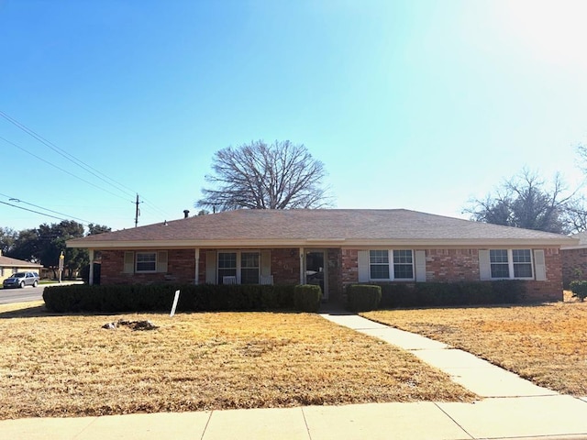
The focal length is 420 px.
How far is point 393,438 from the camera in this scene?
3.81 metres

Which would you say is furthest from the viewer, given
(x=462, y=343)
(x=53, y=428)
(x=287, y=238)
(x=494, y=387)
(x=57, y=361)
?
(x=287, y=238)

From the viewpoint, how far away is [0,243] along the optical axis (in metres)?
72.8

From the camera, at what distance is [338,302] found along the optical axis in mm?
16906

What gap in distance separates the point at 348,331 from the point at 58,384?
604 cm

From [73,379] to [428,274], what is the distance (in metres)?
13.8

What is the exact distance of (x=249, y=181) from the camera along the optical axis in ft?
147

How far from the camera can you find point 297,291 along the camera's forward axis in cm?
1433

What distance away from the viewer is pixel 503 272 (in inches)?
673

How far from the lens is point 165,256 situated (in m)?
17.2

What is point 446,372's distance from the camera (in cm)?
596

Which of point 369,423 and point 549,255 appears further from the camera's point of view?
point 549,255

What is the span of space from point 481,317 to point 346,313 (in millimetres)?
4203

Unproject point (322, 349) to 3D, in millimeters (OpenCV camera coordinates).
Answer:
(505, 2271, 7328)

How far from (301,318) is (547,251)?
11496 mm

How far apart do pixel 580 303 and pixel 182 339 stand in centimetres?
1503

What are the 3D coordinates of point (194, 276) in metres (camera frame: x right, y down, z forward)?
(-4.01, 2.29, 17.03)

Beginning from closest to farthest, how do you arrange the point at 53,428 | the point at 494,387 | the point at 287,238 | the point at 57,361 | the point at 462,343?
the point at 53,428
the point at 494,387
the point at 57,361
the point at 462,343
the point at 287,238

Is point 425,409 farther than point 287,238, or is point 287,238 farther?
point 287,238

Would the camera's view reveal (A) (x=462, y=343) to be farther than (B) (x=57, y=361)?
Yes

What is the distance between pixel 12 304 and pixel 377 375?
19081 mm

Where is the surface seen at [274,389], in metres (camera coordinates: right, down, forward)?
(-0.23, 2.06, 5.09)

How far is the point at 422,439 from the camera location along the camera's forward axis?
3787 millimetres
